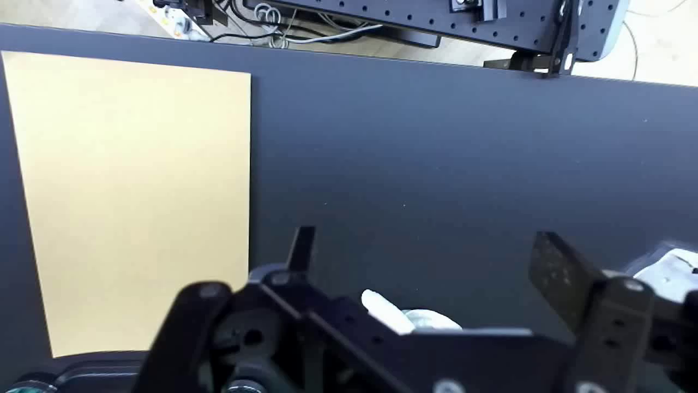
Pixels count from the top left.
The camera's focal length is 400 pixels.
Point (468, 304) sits 69 cm from the camera.
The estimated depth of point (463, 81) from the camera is 57 cm.
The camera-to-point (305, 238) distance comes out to 14 cm.
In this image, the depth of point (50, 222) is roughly 57 cm.
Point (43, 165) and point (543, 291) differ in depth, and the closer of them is point (543, 291).
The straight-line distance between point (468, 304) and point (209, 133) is 50 cm.
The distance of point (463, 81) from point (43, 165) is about 59 cm.
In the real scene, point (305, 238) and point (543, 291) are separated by 9 cm, point to point.
